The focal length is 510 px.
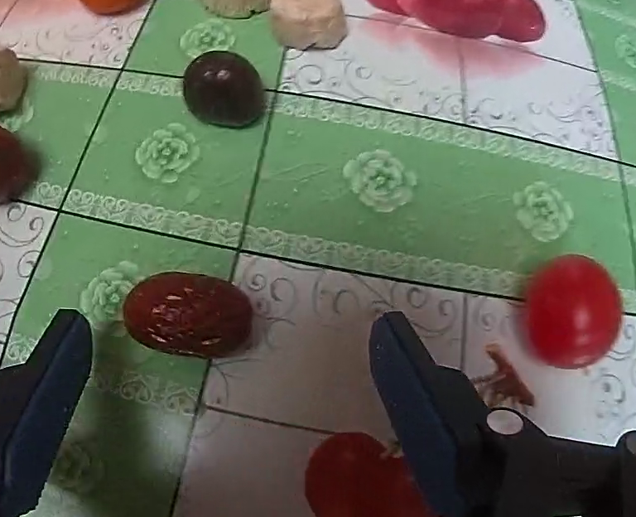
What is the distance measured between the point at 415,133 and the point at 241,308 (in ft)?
0.280

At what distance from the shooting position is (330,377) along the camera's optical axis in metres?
0.132

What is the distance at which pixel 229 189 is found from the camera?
152 mm

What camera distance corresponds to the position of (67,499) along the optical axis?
0.367 feet

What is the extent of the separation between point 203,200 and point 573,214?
124mm

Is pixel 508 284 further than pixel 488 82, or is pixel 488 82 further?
pixel 488 82

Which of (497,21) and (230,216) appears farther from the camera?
(497,21)

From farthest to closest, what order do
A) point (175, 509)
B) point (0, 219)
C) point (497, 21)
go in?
point (497, 21), point (0, 219), point (175, 509)

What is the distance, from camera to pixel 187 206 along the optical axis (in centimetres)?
14.8

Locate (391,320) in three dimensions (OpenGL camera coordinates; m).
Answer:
(0.016, -0.014, -0.111)

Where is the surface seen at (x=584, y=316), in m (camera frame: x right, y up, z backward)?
(0.071, -0.017, -0.121)

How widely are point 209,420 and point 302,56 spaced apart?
127mm

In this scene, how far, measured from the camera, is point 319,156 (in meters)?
0.159

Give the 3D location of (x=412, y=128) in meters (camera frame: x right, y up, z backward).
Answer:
(0.033, 0.043, -0.167)

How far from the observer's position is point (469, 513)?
7.2cm

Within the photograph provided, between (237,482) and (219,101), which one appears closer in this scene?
(237,482)

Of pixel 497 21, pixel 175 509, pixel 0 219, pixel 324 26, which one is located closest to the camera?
pixel 175 509

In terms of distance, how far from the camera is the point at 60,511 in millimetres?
110

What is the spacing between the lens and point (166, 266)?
0.140m

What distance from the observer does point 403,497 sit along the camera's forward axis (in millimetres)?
121

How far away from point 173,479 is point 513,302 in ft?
0.349

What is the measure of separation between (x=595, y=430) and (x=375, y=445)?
6.9 cm

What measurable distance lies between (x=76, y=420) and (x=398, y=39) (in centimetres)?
17.2
